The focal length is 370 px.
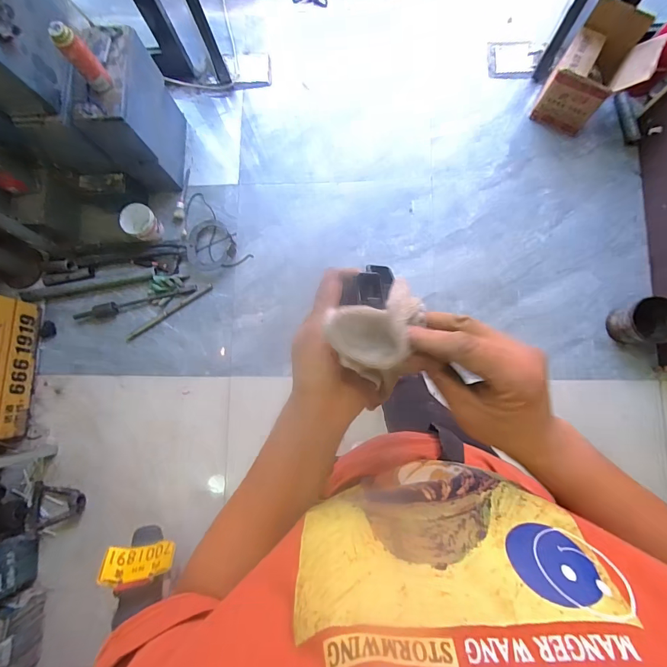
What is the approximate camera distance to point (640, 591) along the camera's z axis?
19.6 centimetres

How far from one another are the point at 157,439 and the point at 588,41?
6.697 feet

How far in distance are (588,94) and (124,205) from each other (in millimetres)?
1682

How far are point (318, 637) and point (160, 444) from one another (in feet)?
4.625

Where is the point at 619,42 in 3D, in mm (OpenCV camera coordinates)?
(919, -932, 1174)

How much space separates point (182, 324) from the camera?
4.793 ft

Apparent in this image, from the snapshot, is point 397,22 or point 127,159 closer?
point 127,159

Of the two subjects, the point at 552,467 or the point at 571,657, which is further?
the point at 552,467

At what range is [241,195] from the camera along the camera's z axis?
1.460 m

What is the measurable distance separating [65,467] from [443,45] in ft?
7.404

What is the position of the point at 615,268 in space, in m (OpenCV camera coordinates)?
(1.069, -0.246, 1.386)

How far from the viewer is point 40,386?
1409 mm

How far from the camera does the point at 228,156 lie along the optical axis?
70.81 inches

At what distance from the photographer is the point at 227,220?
4.798ft

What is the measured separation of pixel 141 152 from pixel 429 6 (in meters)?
1.338

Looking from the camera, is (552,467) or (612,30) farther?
(612,30)

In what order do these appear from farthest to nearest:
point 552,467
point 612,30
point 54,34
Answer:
point 612,30, point 54,34, point 552,467

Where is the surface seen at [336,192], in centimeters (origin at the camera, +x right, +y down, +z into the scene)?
(1.1, -56.4, 146.2)

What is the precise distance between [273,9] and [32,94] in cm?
103.5

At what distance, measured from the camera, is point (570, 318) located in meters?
1.387

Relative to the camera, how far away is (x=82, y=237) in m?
1.416

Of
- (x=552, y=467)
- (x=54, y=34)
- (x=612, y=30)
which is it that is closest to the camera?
(x=552, y=467)

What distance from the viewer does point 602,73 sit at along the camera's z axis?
1.241m
